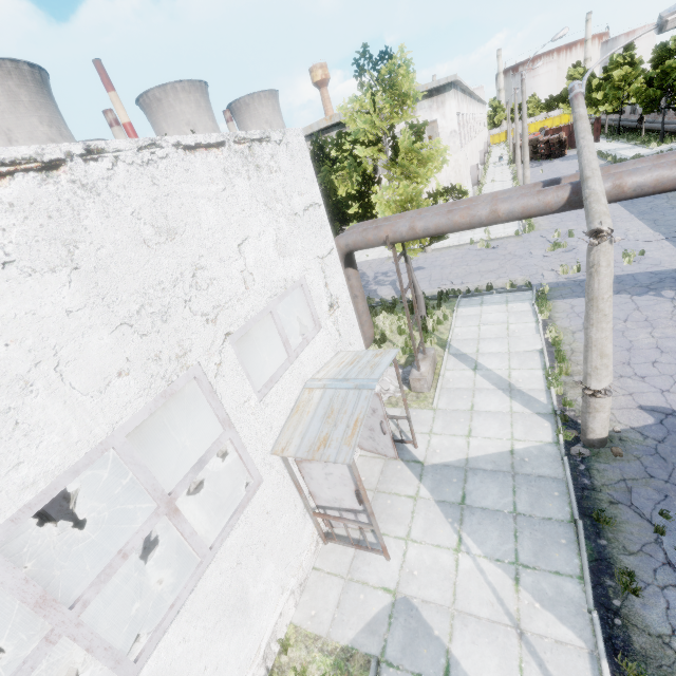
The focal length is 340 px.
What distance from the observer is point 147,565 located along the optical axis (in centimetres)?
809

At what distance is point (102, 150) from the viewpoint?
3795 millimetres

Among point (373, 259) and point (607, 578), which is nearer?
point (607, 578)

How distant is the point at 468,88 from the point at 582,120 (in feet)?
104

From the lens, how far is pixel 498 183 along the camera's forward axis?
40344 mm

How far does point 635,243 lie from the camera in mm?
16000

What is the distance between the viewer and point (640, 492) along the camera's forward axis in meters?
6.45

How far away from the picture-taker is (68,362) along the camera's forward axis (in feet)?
11.1

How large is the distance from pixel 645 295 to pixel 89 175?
53.0 ft

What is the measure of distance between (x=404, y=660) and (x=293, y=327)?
14.1 meters

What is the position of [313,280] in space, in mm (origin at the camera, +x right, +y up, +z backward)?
(-565, 1311, -7695)

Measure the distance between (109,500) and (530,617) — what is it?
450 inches

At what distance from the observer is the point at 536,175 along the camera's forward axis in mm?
37656

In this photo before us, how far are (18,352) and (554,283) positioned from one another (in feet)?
56.6

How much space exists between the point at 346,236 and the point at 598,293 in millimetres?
5851

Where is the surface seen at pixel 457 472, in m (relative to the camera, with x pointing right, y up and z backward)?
(2.85, -3.20, -8.03)

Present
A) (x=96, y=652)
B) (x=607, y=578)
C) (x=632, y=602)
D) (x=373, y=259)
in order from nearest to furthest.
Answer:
1. (x=96, y=652)
2. (x=632, y=602)
3. (x=607, y=578)
4. (x=373, y=259)

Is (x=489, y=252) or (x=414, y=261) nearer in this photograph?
(x=489, y=252)

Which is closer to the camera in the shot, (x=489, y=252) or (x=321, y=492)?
(x=321, y=492)

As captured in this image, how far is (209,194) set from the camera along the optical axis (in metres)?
5.13

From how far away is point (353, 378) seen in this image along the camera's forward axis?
6.83 meters

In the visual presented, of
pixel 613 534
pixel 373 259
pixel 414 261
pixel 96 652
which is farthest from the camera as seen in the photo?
pixel 373 259

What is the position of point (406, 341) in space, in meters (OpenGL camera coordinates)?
(2.71, -0.15, -13.46)
